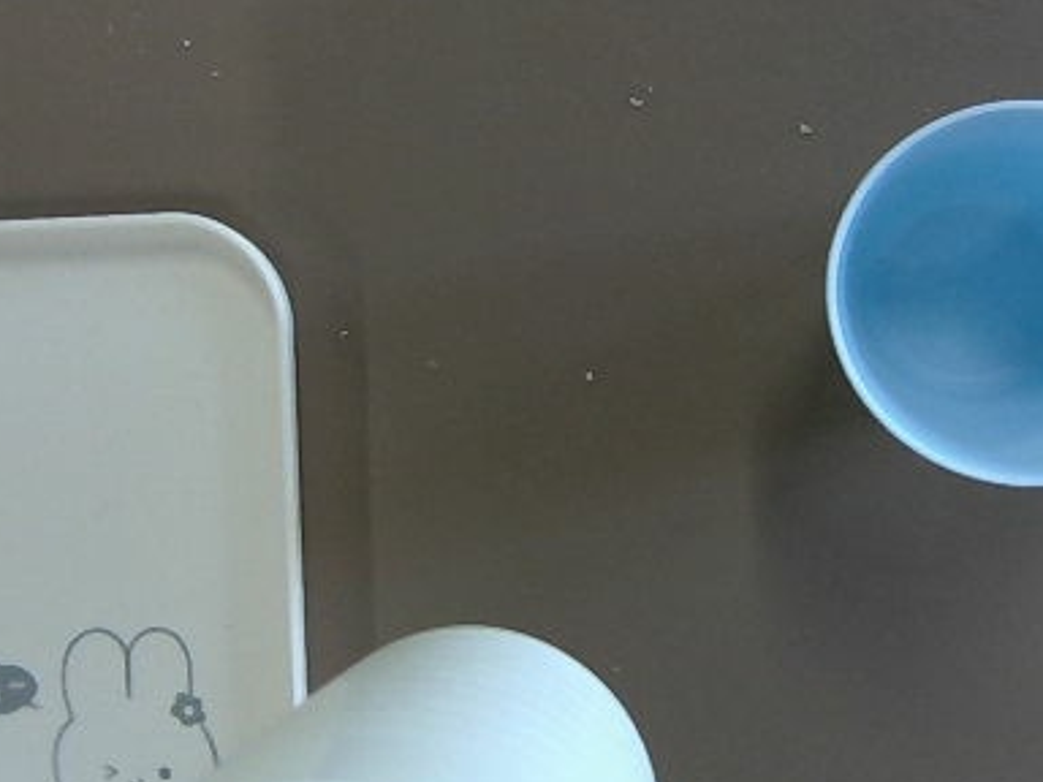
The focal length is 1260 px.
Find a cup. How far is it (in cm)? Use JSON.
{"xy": [1028, 278], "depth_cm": 32.6}
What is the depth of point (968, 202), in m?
0.326
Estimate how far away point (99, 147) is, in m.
0.375
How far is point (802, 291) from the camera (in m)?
0.338
